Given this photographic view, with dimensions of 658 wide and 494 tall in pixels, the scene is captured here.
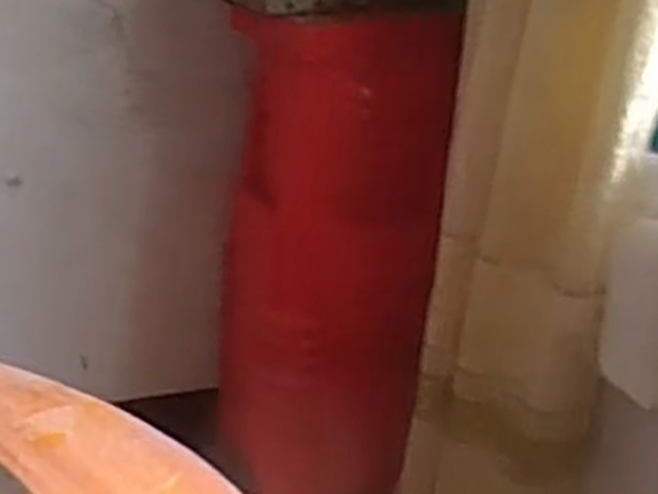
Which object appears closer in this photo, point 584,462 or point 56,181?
point 584,462

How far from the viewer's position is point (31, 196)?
1.991m

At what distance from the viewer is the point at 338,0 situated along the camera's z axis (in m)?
1.735

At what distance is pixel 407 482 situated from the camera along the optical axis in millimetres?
1851

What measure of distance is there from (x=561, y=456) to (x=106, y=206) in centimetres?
101.1

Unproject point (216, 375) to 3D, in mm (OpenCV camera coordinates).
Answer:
(-245, 277, 2215)

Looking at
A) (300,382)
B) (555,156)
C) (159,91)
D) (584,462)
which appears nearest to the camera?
(555,156)

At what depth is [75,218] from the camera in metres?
2.053

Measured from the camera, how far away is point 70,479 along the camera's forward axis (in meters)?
1.074

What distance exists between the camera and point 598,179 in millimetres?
1481

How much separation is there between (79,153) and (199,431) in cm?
60.4

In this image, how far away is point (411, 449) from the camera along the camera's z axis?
1.837 meters

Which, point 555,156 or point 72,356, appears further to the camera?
point 72,356

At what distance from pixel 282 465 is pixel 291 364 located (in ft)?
0.633

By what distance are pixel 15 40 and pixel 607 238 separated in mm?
1143

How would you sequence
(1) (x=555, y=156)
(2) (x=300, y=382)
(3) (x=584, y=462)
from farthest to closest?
(2) (x=300, y=382) > (3) (x=584, y=462) > (1) (x=555, y=156)

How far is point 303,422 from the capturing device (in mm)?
1884

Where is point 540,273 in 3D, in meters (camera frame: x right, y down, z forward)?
(0.321, 0.040, 1.584)

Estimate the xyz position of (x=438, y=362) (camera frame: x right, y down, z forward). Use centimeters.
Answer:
(18.7, 19.8, 177.3)

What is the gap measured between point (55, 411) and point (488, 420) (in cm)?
81.1

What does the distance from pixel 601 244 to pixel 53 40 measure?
1.093 m

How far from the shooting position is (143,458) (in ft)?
3.683

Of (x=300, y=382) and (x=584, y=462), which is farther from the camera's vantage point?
(x=300, y=382)
